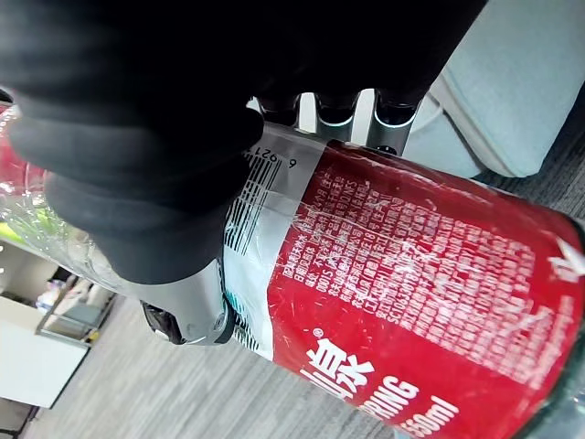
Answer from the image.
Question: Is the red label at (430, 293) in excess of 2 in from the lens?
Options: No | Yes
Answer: Yes

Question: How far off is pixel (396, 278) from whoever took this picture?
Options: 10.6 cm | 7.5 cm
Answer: 7.5 cm

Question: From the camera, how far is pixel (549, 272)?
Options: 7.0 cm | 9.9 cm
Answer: 7.0 cm

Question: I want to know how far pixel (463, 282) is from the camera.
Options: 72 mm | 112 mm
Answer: 72 mm

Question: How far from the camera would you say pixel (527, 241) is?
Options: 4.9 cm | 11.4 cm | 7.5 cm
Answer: 7.5 cm

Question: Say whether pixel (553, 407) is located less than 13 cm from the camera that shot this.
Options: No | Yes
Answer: Yes

